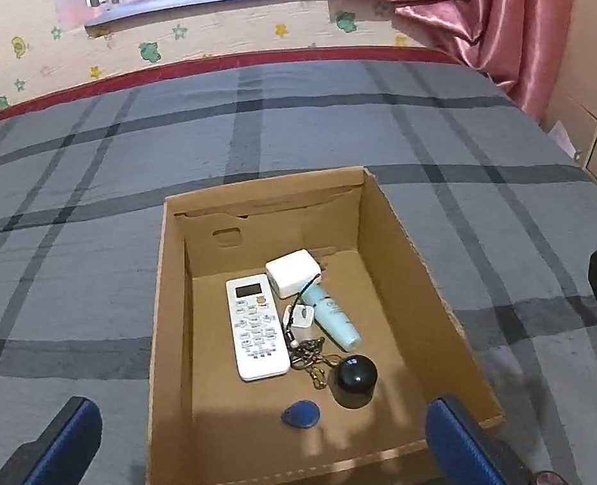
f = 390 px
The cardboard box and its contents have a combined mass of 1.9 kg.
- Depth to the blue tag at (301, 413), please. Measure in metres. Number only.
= 0.318
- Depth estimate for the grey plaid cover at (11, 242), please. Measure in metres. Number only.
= 0.524
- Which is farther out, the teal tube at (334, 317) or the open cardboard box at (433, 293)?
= teal tube
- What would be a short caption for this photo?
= Small items in a cardboard box
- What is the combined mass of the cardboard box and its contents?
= Their combined mass is 1.9 kg.
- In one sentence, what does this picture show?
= An open cardboard box holding a few small household items sits on a grey plaid bed cover, with gripper fingers at the lower edge of the view.
